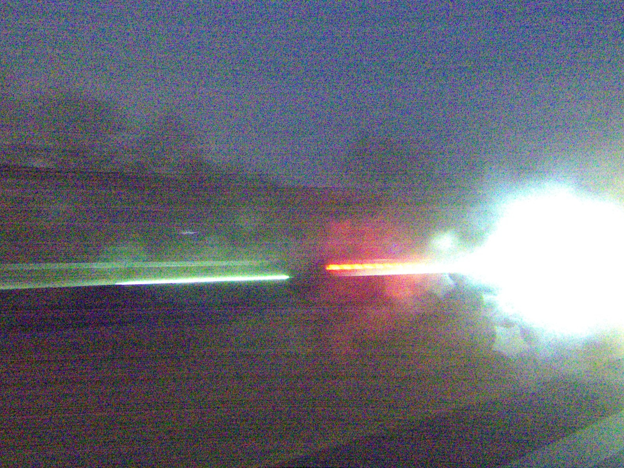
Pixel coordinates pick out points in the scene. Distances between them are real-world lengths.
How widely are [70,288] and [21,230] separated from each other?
1069 inches

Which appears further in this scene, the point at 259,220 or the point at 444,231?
the point at 444,231

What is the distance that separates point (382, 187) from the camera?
161 feet

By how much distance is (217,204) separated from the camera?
3544 cm

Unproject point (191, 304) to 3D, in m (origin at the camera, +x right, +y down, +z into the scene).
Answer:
(-1.39, 0.78, 4.42)

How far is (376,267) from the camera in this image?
593cm

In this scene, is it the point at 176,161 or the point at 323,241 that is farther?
the point at 323,241

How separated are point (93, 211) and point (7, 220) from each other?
551cm

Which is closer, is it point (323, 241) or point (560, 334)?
point (560, 334)

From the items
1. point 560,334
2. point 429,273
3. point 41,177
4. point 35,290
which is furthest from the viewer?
point 41,177

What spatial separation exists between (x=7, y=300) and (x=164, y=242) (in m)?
26.2

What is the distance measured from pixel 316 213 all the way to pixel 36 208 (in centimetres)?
2432

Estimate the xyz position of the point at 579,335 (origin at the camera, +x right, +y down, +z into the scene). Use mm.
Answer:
(3397, 1241, 4891)

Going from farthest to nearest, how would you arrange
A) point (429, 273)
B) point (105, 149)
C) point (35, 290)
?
1. point (105, 149)
2. point (429, 273)
3. point (35, 290)

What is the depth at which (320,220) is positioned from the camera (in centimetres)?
4082

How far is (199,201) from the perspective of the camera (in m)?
34.6

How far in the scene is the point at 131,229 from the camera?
94.2 ft

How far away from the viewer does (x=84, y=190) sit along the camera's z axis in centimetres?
2577

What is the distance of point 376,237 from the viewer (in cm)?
4017

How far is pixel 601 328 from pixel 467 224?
154ft

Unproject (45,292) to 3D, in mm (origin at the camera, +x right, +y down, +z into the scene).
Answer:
(-2600, 548, 3718)

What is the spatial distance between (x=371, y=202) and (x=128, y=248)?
27.0 metres

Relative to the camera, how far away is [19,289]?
11.8ft
